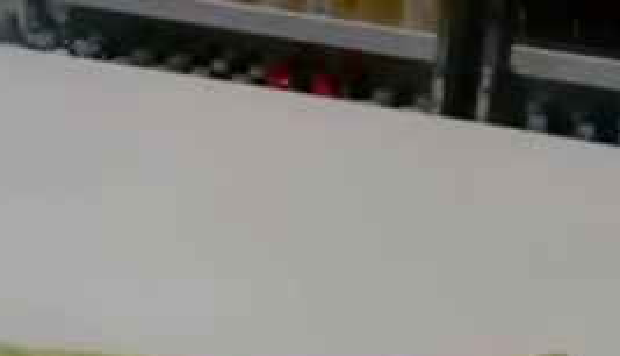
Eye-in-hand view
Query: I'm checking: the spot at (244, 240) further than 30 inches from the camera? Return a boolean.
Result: False
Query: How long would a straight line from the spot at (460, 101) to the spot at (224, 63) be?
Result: Estimated: 511 millimeters.
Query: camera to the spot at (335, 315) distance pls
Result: Somewhere near 390 millimeters.
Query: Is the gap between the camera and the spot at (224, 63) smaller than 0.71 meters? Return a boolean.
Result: False
